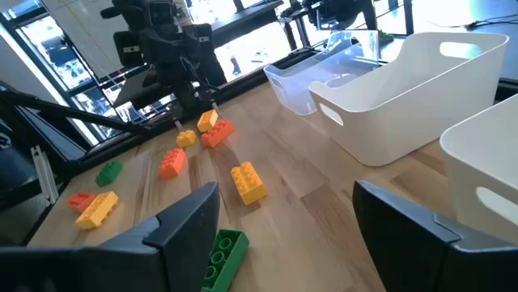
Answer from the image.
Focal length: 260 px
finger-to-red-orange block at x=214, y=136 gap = 43 cm
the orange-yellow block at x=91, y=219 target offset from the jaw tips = Left by 29 cm, down by 20 cm, forward by 25 cm
